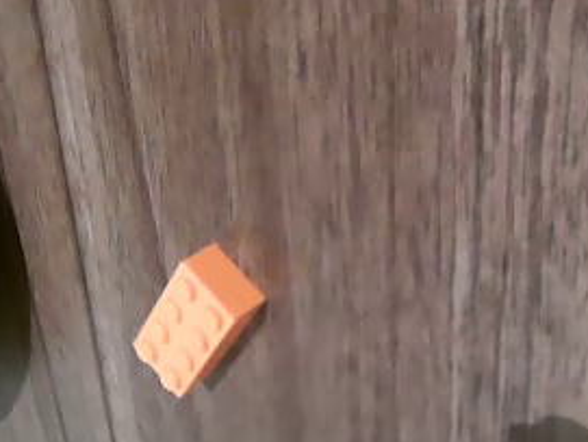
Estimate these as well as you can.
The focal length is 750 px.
- the depth at the spot at pixel <573, 135>? Report lengths in metres.
- 0.110m
- I'd like the distance from the camera to the spot at pixel <183, 118>. Report lengths in metres.
- 0.161m
- How far does the spot at pixel <573, 135> sit from the spot at pixel <302, 297>? Report lengths in metres.
- 0.068m
- Is the spot at pixel <302, 297> less than 0.11m out from the lens?
- no
